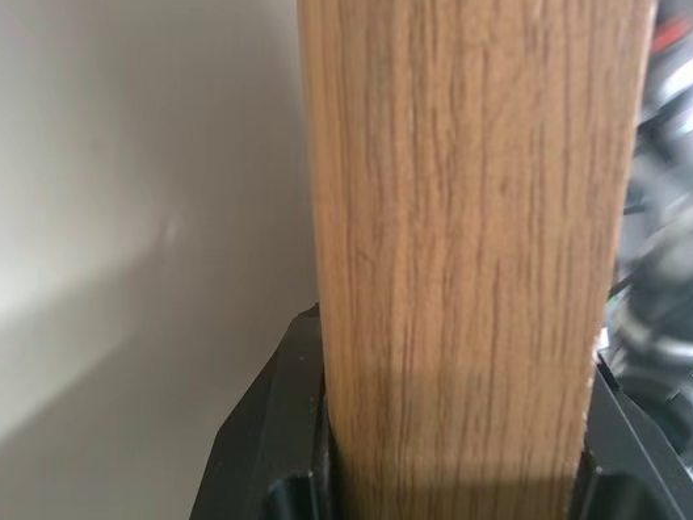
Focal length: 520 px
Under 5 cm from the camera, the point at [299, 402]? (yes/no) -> no
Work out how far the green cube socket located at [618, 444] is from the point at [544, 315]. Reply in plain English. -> I can't tell, because I don't see any green cube socket.
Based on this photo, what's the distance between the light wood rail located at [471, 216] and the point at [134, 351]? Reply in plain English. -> 6.5 cm or so.
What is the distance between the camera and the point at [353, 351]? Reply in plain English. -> Roughly 5.4 cm from the viewpoint.
